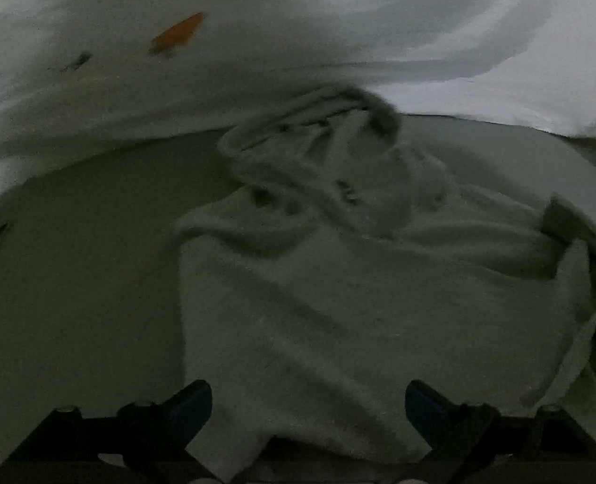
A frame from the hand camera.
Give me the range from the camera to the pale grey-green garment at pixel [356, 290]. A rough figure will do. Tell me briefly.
Looks like 8 inches.
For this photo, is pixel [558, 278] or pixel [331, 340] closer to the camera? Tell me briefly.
Pixel [331, 340] is in front.
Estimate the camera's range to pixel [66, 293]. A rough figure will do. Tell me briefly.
Pixel [66, 293] sits about 9 inches away.
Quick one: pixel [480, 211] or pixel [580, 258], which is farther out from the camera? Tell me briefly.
Pixel [480, 211] is deeper.
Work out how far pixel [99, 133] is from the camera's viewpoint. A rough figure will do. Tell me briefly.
Its depth is about 16 inches.
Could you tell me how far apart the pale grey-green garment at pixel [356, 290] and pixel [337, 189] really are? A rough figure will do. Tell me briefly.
Best guess: 4 inches.
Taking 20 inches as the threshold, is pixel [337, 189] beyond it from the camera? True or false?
False
